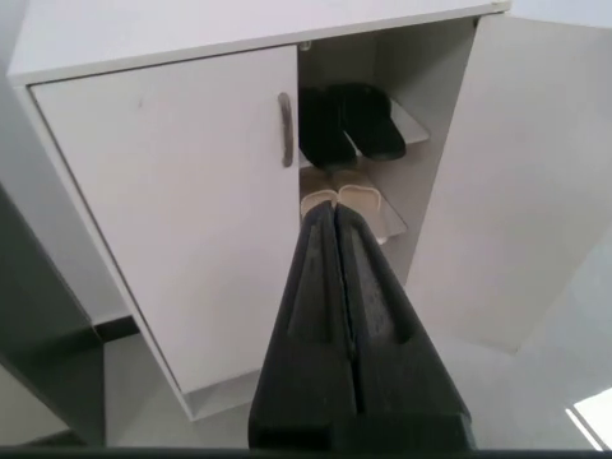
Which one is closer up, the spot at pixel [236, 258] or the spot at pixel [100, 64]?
the spot at pixel [100, 64]
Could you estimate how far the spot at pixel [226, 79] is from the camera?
about 37.7 cm
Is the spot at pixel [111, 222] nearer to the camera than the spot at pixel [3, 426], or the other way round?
the spot at pixel [111, 222]
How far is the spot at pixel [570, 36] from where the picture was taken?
about 41.5 cm
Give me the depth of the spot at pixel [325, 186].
about 72.6 cm
